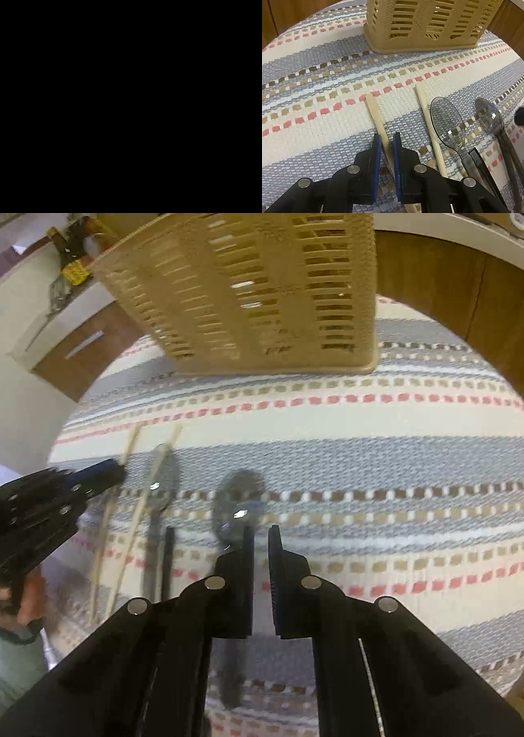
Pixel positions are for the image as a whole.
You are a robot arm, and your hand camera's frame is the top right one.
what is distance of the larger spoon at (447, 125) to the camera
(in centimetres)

15.2 cm

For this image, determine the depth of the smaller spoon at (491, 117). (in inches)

6.5 in

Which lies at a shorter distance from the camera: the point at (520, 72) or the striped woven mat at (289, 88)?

The striped woven mat at (289, 88)

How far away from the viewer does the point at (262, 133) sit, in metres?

0.113 m

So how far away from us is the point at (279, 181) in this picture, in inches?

3.9 in

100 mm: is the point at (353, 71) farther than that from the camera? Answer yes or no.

Yes

